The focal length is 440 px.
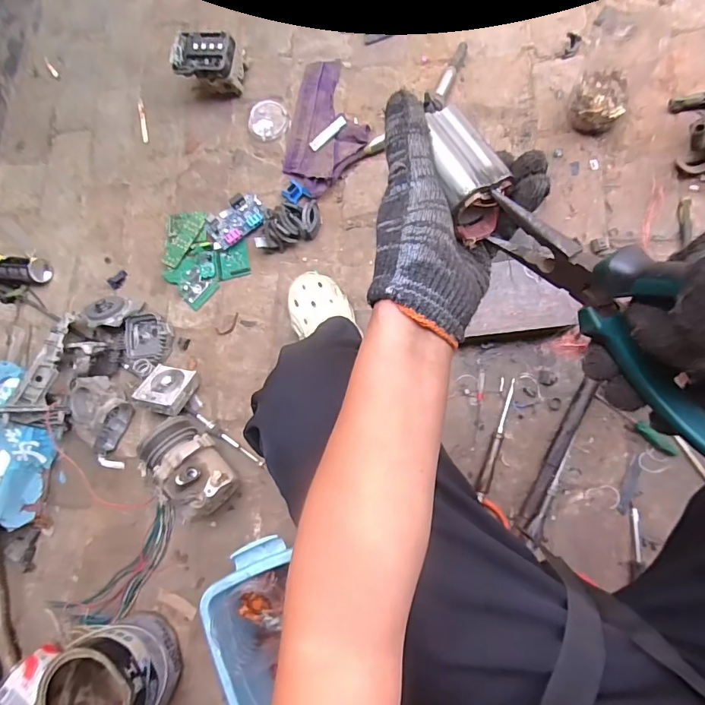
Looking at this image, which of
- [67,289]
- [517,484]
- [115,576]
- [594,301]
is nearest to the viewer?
[594,301]

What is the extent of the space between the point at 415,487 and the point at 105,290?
901 millimetres

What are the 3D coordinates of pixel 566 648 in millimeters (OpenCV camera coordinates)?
(169, 233, 348)

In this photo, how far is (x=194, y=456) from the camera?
76.0 centimetres

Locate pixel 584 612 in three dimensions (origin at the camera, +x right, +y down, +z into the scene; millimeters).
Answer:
(195, 219, 371)

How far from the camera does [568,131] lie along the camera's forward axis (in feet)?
2.532

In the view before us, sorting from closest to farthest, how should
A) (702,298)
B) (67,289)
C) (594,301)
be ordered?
(702,298)
(594,301)
(67,289)

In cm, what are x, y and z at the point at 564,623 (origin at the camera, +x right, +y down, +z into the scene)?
(17.3, 22.1, 36.1)

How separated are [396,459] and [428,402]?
39 millimetres

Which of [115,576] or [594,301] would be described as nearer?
[594,301]

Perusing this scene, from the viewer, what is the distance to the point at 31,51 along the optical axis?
993mm

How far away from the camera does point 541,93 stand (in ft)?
2.584

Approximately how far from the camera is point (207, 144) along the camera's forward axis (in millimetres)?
913

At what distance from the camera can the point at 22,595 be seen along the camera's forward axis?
88.9 cm

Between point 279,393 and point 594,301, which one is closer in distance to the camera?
point 594,301

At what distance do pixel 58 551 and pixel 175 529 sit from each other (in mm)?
274

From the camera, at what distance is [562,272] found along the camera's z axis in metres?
0.235

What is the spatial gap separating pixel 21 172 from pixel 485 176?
3.704 ft

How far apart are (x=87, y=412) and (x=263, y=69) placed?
2.540ft

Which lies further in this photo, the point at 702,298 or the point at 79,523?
the point at 79,523

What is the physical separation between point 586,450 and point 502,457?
0.136 meters

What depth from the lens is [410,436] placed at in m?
0.259

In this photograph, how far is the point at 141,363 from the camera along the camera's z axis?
33.78 inches
